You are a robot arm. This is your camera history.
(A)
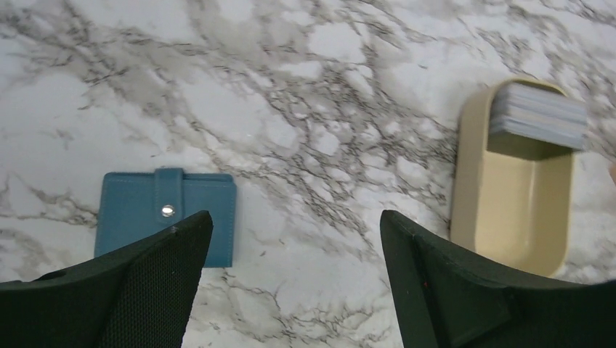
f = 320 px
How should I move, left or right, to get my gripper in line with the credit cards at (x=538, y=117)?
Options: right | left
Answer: right
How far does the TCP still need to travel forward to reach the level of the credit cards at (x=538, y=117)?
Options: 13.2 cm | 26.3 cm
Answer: 13.2 cm
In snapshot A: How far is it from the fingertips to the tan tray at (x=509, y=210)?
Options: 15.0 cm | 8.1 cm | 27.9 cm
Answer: 27.9 cm
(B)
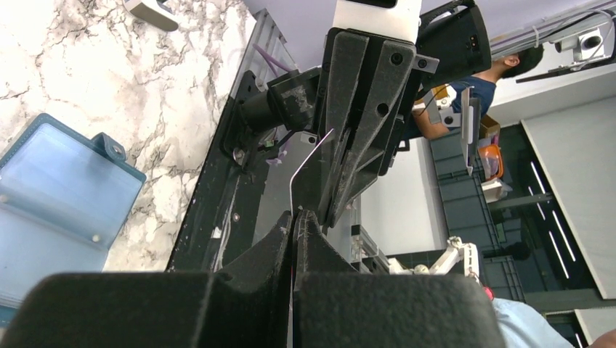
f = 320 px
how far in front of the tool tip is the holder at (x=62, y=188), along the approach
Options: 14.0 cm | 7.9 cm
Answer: 7.9 cm
